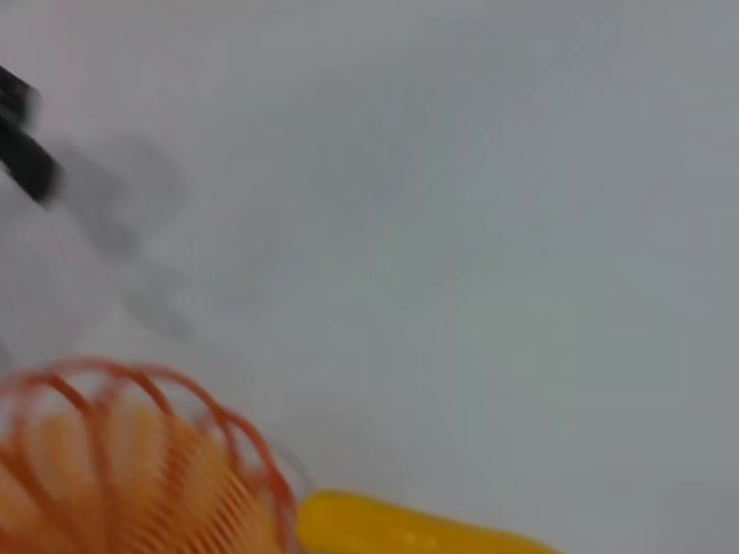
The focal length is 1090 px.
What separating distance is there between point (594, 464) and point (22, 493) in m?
0.180

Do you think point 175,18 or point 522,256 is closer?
point 522,256

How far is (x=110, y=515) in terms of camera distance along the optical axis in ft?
1.123

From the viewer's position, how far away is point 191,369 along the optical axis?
383 millimetres

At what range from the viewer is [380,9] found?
1.623ft

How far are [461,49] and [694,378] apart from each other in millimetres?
185

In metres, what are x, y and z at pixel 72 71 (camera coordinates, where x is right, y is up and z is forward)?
(-0.132, 0.091, 0.485)

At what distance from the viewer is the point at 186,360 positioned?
0.385 meters

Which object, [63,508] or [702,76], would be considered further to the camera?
[702,76]

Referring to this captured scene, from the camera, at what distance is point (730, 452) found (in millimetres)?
348

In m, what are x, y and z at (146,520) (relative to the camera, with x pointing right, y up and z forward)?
(-0.070, -0.077, 0.341)

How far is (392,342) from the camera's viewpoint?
0.384m

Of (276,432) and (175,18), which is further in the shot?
(175,18)

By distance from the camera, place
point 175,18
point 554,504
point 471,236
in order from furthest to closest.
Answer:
point 175,18
point 471,236
point 554,504

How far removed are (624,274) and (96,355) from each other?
0.630 feet

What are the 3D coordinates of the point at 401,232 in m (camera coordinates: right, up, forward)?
(0.012, 0.017, 0.414)

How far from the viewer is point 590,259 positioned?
1.310ft

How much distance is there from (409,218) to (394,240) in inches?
0.46

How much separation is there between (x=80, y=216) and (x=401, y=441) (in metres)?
0.165

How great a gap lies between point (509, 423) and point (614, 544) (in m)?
0.051

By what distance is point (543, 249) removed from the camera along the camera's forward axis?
404mm

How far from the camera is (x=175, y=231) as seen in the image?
16.66 inches

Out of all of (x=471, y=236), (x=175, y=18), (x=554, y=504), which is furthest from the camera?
(x=175, y=18)
